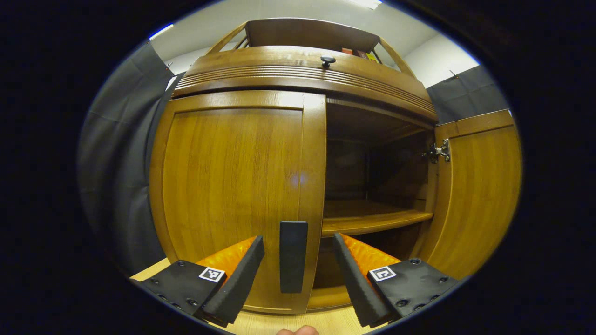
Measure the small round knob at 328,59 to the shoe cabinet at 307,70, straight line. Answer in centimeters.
4.8 cm

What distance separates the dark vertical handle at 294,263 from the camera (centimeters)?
15.5 cm

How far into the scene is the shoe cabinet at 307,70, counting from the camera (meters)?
0.208 m

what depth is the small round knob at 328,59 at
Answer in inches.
7.7 in

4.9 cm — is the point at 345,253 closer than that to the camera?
no

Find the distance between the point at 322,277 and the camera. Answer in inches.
15.0 in

